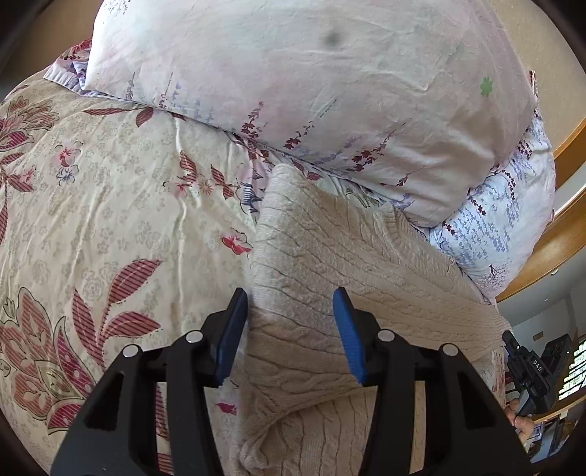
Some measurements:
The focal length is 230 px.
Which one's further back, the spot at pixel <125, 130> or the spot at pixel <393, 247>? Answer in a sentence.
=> Comparing the spot at pixel <393, 247> and the spot at pixel <125, 130>, the more distant object is the spot at pixel <393, 247>.
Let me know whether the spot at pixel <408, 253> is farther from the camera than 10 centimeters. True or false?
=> True
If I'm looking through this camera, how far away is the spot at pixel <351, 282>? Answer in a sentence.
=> The scene depth at the spot at pixel <351, 282> is 15.5 centimeters.
